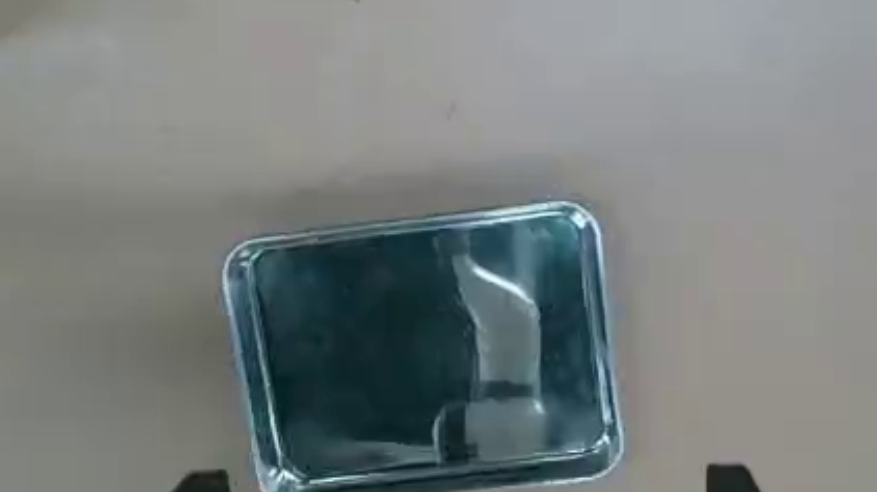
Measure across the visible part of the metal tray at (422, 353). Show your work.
Actual span ≈ 26.6 cm
Opposite edges: (242, 377), (608, 336)
Apparent span = √((608 - 242)² + (377 - 336)²) = 368 px
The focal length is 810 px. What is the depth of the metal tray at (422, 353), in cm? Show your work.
Distance = focal length × actual span / apparent span = 810 × 26.6 / 368 = 58.5 cm
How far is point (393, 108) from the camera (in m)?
0.563
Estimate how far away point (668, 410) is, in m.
0.590
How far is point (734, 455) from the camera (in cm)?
59.4
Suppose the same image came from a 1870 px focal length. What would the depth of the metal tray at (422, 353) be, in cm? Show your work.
Distance = focal length × actual span / apparent span = 1870 × 26.6 / 368 = 135.2 cm
